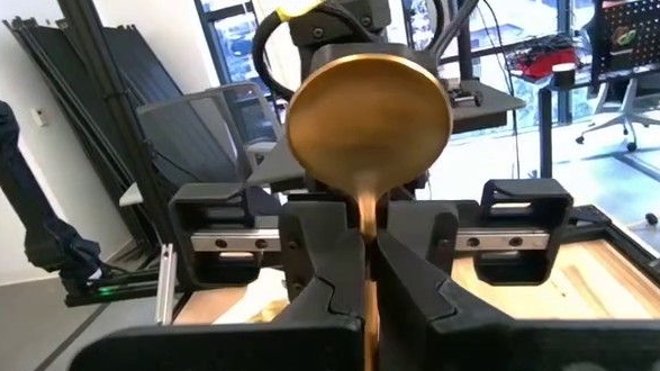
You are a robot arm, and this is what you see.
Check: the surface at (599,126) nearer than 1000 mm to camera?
No
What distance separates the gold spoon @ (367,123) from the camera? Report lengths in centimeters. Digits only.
9.1
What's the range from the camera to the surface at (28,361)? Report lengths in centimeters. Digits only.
194.5
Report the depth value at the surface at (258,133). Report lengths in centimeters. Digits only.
219.4
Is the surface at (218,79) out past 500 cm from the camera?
No
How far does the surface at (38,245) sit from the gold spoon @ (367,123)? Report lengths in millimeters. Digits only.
808
